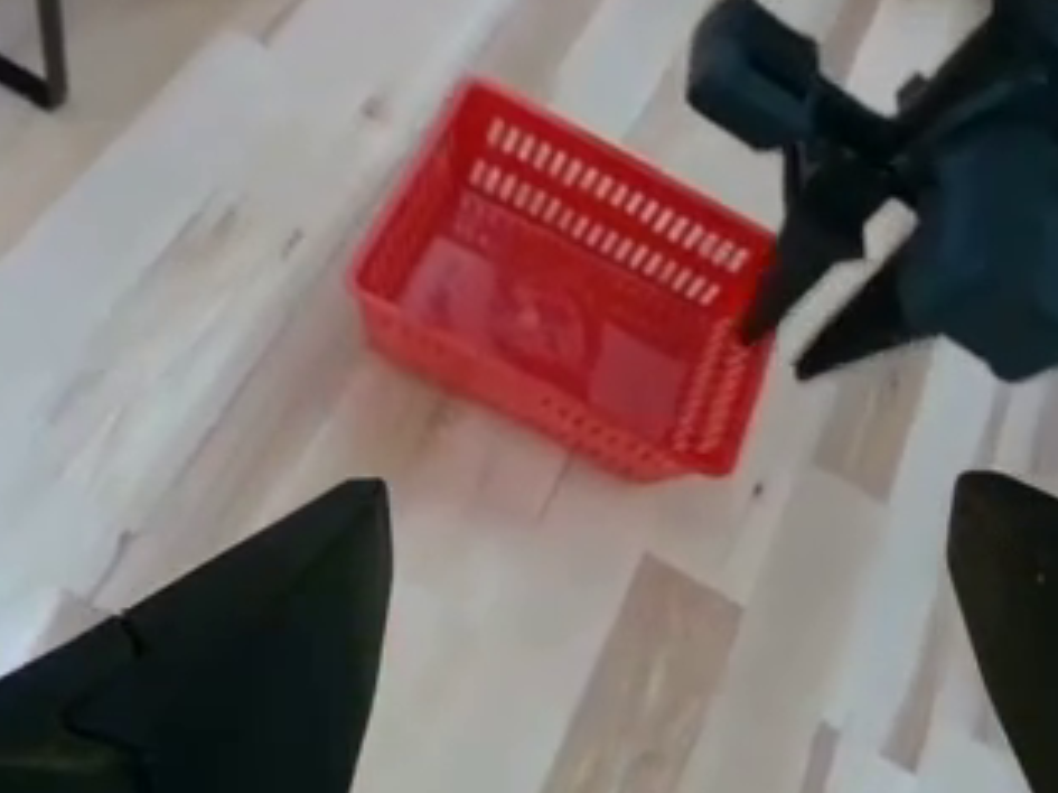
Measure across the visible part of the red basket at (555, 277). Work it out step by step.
Actual span: about 11.2 cm
Edges: (518, 414), (647, 167)
Span in pixels = sqrt((647 - 518)^2 + (414 - 167)^2) = 279 px
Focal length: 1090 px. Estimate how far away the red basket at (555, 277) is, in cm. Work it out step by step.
Distance = focal length * actual span / span in pixels = 1090 * 11.2 / 279 = 43.8 cm
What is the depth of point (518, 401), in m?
0.413
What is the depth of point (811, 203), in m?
0.336
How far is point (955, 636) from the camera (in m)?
0.460
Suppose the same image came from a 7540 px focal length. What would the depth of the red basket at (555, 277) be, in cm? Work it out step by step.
Distance = focal length * actual span / span in pixels = 7540 * 11.2 / 279 = 302.7 cm
